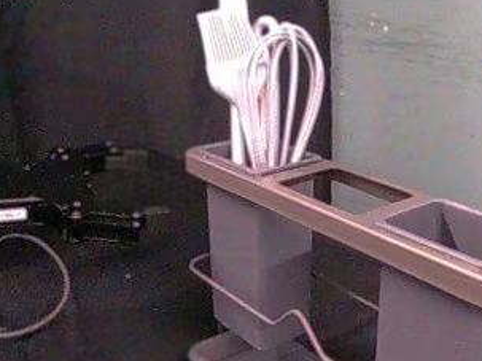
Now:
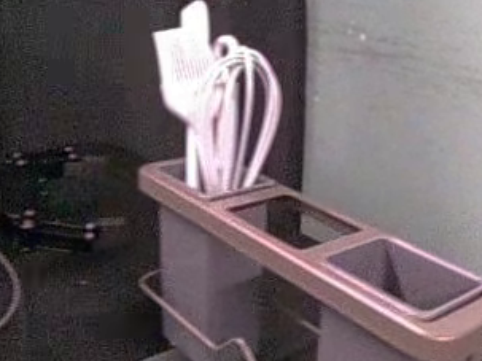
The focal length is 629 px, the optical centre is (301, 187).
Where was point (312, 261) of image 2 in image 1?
[370, 224]
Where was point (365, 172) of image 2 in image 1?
[393, 162]
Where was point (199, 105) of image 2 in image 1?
[244, 84]
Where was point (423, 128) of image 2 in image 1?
[451, 114]
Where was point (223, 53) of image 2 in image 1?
[264, 32]
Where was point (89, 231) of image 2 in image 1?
[136, 220]
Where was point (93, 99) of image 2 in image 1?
[121, 101]
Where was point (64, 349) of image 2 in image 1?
[114, 336]
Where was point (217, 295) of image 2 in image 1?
[269, 271]
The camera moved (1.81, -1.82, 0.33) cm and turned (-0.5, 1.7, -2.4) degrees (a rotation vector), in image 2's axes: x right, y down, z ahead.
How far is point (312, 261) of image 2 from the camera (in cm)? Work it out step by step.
Same point in image 1: (370, 224)
Lens distortion: small
Without the rotation = (370, 224) rotated by (0.5, -1.7, 2.4) degrees = (350, 221)
Shift in y = 221 - 261 = -40 px
Pixels from centre = 221 - 187 = 34 px
Depth = (focal length · move down - pixels from centre · move ahead) / shift = (629 · (-1.82) - 34 · 0.33) / (-40) = (-1144.78 - 11.22) / (-40) = -1156 / (-40) = 28.9 cm
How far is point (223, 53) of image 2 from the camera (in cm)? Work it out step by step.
Same point in image 1: (264, 32)
Lens distortion: small
Without the rotation = (264, 32) rotated by (0.5, -1.7, 2.4) degrees = (252, 24)
Shift in x = 252 - 223 = 29 px
Pixels from centre = 252 - 301 = -49 px
Depth = (focal length · move right - pixels from centre · move ahead) / shift = (629 · 1.81 - (-49) · 0.33) / 29 = (1138.49 - (-16.17)) / 29 = 1154.66 / 29 = 39.8 cm
